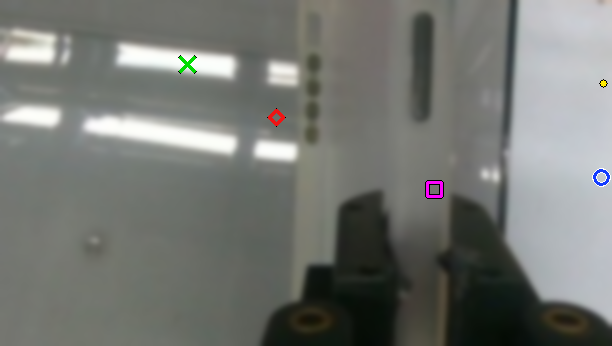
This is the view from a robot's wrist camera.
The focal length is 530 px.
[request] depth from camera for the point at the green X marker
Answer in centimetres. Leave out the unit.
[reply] 21.1
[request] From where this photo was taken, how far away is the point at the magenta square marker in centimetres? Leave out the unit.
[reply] 8.3
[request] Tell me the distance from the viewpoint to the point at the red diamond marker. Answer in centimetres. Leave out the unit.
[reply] 20.4
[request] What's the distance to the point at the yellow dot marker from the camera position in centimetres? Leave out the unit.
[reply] 20.3
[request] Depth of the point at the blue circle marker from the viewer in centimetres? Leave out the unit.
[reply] 19.3
